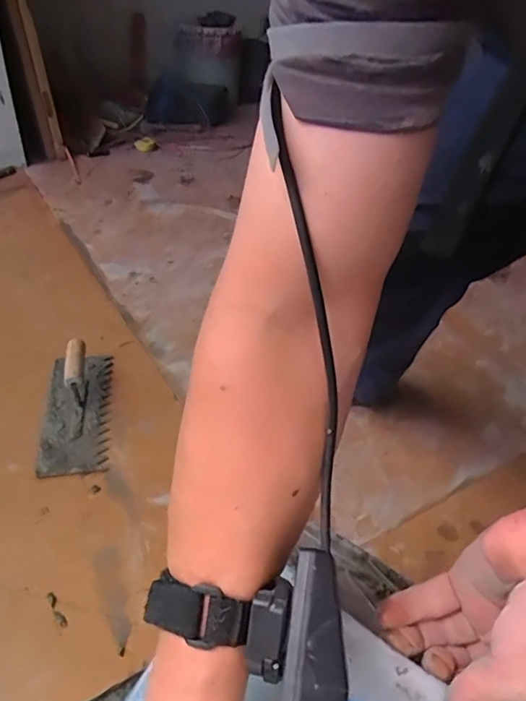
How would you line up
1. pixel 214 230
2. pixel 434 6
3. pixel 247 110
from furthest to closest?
pixel 247 110 > pixel 214 230 > pixel 434 6

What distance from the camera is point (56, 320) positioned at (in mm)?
1162

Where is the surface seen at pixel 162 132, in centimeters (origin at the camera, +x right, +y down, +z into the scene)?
(-40.2, -86.9, 215.4)

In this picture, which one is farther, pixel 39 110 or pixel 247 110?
pixel 247 110

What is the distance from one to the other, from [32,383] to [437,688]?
0.907 m

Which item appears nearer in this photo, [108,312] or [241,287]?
[241,287]

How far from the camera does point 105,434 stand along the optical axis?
865 mm

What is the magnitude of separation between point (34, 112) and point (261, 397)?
6.539 ft

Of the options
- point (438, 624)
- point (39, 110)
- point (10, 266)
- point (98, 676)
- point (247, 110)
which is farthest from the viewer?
point (247, 110)

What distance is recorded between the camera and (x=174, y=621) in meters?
0.255

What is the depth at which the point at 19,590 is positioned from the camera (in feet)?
2.180

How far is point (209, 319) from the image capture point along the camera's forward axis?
27.0cm

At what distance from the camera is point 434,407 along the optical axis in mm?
962

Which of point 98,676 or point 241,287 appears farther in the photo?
point 98,676

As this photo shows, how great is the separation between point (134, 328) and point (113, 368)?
12.4 centimetres

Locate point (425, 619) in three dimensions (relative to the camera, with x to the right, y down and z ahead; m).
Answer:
(0.096, 0.159, 0.319)

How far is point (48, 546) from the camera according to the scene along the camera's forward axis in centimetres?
71.0

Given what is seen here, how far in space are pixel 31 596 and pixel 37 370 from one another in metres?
0.505

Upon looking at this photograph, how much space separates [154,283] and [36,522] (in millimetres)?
664

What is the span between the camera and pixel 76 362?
0.879 m

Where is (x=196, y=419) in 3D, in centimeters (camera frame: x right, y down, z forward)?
(-3.3, 3.4, 26.9)

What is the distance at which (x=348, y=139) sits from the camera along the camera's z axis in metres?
0.230

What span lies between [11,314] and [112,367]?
323mm
